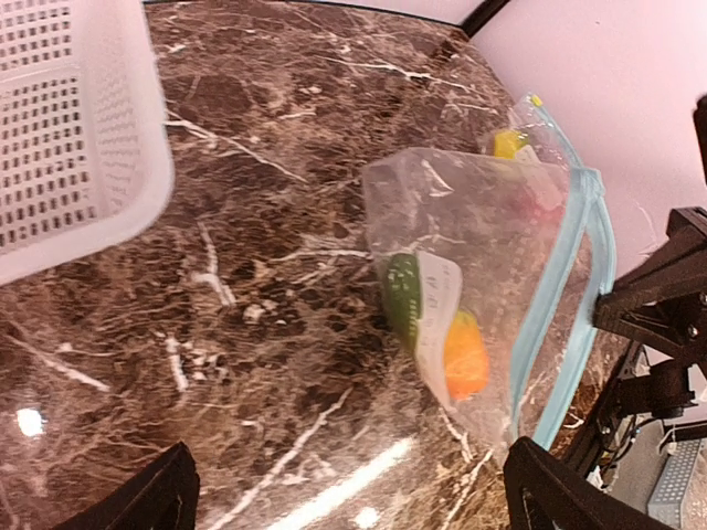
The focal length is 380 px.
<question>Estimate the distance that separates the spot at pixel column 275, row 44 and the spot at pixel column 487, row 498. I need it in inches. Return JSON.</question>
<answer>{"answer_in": 21.7}</answer>
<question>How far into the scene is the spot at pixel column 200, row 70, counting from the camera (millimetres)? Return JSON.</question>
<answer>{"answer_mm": 326}</answer>
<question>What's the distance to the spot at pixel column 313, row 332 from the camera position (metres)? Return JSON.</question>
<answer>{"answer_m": 0.298}</answer>
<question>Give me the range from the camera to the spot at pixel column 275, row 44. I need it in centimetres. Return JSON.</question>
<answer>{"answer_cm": 38.5}</answer>
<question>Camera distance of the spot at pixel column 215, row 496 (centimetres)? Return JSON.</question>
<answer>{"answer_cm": 22.2}</answer>
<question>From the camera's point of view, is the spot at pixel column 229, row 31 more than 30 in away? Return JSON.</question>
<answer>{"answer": false}</answer>
